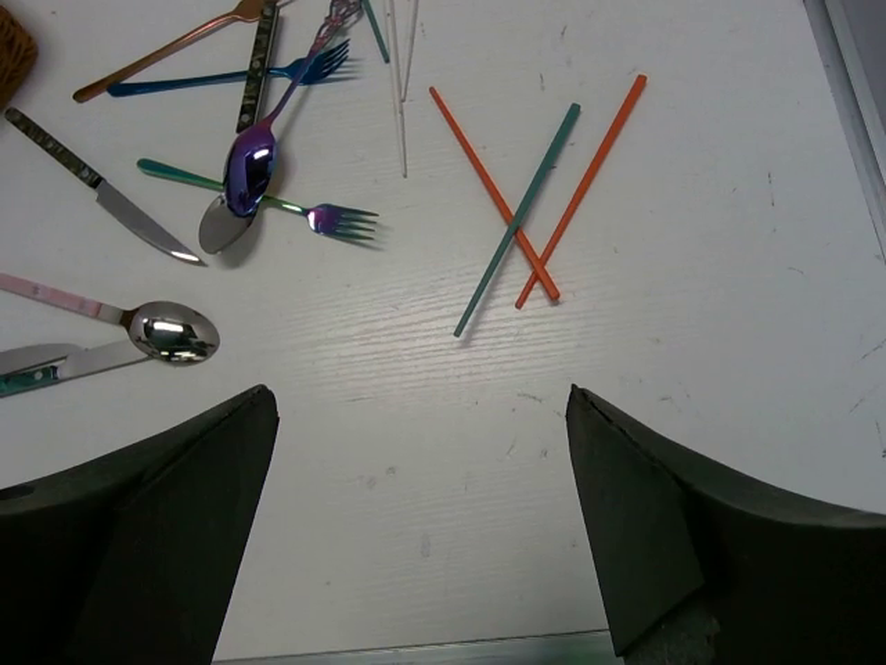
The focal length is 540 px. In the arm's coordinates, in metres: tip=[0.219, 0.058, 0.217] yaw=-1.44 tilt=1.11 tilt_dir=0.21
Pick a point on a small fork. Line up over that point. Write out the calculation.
Small fork: pixel (332, 218)
Spot straight below the gripper: (483, 436)
Error right in the picture ≈ -0.107 m
Error up in the picture ≈ 0.154 m
Picture right, in the arm's axes = (cos(yaw), sin(yaw)) = (cos(-1.44), sin(-1.44)) = (0.130, -0.991)
Picture up, in the arm's axes = (-sin(yaw), cos(yaw)) = (0.991, 0.130)
Move = error right * picture right + error up * picture up = -0.107 * (0.130, -0.991) + 0.154 * (0.991, 0.130) = (0.139, 0.126) m
Target = tip + move = (0.219, 0.058) + (0.139, 0.126) = (0.358, 0.184) m
Length of the move = sqrt(0.139^2 + 0.126^2) = 0.188 m
Lined up before the move (within 0.02 m)? 0.188 >= 0.02, so no
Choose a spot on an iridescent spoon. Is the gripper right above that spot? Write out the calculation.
Iridescent spoon: pixel (251, 166)
Spot straight below the gripper: (483, 436)
Error right in the picture ≈ -0.164 m
Error up in the picture ≈ 0.189 m
Picture right, in the arm's axes = (cos(yaw), sin(yaw)) = (cos(-1.44), sin(-1.44)) = (0.130, -0.991)
Picture up, in the arm's axes = (-sin(yaw), cos(yaw)) = (0.991, 0.130)
Move = error right * picture right + error up * picture up = -0.164 * (0.130, -0.991) + 0.189 * (0.991, 0.130) = (0.166, 0.187) m
Target = tip + move = (0.219, 0.058) + (0.166, 0.187) = (0.385, 0.245) m
Length of the move = sqrt(0.166^2 + 0.187^2) = 0.250 m
Lined up (within 0.02 m)? 0.250 >= 0.02, so no
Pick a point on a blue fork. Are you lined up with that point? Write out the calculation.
Blue fork: pixel (222, 81)
Spot straight below the gripper: (483, 436)
Error right in the picture ≈ -0.205 m
Error up in the picture ≈ 0.278 m
Picture right, in the arm's axes = (cos(yaw), sin(yaw)) = (cos(-1.44), sin(-1.44)) = (0.130, -0.991)
Picture up, in the arm's axes = (-sin(yaw), cos(yaw)) = (0.991, 0.130)
Move = error right * picture right + error up * picture up = -0.205 * (0.130, -0.991) + 0.278 * (0.991, 0.130) = (0.249, 0.239) m
Target = tip + move = (0.219, 0.058) + (0.249, 0.239) = (0.468, 0.297) m
Length of the move = sqrt(0.249^2 + 0.239^2) = 0.345 m
Lined up (within 0.02 m)? 0.345 >= 0.02, so no
